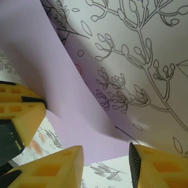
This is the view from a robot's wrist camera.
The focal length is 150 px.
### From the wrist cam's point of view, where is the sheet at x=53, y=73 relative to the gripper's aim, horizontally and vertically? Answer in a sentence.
The planar move that aligns the end effector with the sheet at x=53, y=73 is 4.6 cm to the left and 3.1 cm up.

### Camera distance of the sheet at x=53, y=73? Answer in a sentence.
The sheet at x=53, y=73 lies at roughly 13.3 cm from the camera.

